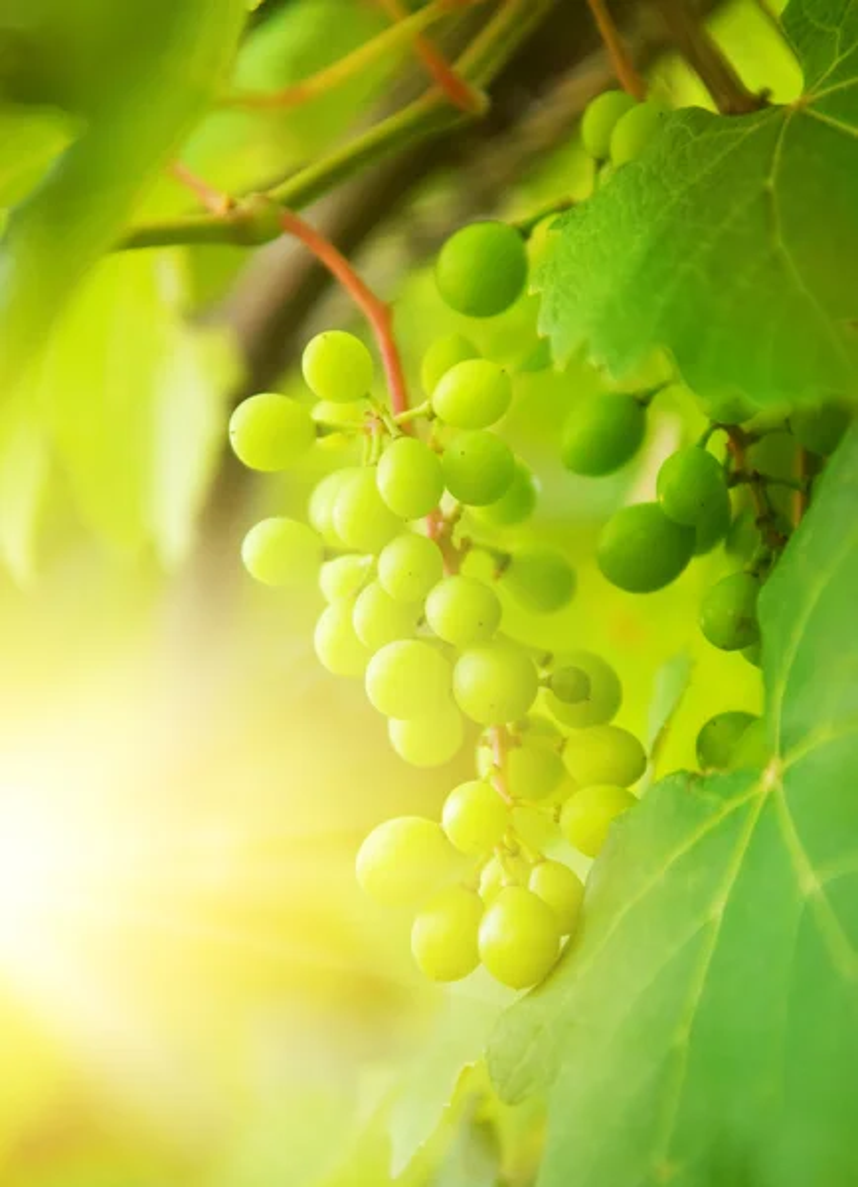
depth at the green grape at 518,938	0.301 m.
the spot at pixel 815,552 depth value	0.288 m.
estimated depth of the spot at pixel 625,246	0.289 m.
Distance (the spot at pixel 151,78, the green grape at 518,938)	0.141 m.
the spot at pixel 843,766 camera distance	0.277 m.
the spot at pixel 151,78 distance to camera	0.268 m.
